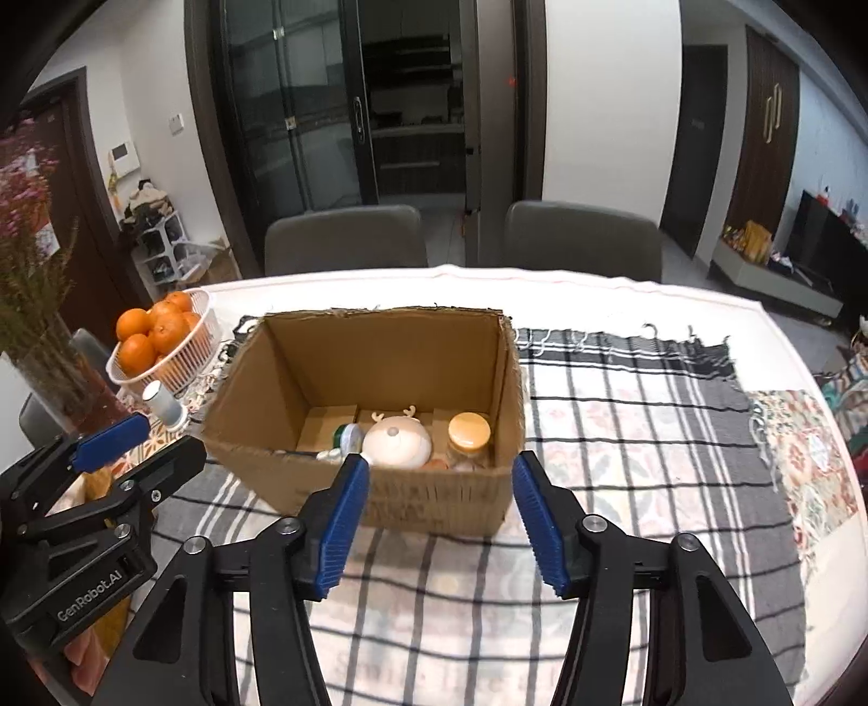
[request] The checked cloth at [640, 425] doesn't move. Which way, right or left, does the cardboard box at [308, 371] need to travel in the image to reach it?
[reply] right
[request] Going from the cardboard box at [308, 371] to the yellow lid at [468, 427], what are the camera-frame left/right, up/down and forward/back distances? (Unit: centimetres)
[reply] right: 17.0 cm / down: 5.4 cm / back: 3.1 cm
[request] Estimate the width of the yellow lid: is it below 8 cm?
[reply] yes
